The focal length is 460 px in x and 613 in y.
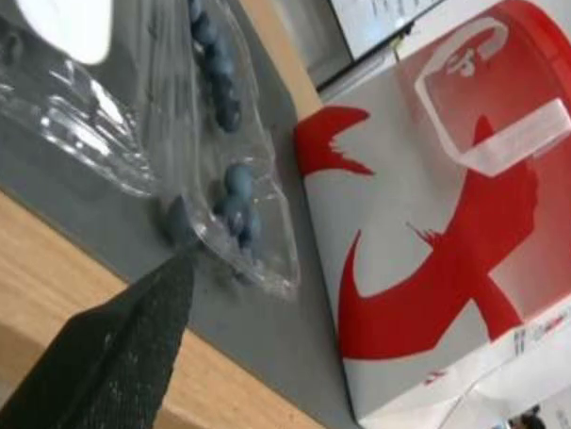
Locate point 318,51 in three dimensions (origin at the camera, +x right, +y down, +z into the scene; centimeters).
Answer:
(26.5, -92.5, 344.3)

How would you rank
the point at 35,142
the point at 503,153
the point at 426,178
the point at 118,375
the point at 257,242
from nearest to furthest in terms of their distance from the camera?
the point at 118,375, the point at 35,142, the point at 257,242, the point at 503,153, the point at 426,178

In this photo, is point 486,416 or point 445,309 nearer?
point 445,309

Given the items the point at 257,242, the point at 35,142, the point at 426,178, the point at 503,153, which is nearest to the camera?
the point at 35,142

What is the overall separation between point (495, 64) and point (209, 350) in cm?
35.6

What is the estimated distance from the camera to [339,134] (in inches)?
20.75

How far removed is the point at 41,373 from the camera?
81 mm

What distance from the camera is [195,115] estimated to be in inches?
11.74

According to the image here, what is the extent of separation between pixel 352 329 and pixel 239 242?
19.0 cm

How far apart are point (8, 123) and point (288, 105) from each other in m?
0.472

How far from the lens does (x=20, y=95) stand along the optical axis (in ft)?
0.546

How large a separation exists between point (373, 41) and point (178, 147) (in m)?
3.097

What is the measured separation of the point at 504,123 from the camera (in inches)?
15.80

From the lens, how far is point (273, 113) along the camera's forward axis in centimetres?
51.6

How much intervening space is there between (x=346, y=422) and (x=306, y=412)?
7.7cm

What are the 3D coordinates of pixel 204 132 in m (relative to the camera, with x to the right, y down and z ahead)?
(-0.051, -0.040, 0.305)

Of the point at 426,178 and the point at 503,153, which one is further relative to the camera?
the point at 426,178

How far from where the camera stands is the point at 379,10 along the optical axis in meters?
2.995

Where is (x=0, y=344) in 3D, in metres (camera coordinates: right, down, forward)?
(-0.077, 0.027, 0.135)

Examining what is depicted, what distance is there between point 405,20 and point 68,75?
124.53 inches

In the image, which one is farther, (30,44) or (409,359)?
(409,359)

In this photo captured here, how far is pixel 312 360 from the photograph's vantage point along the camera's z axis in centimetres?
34.2

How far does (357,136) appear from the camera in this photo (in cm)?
50.8
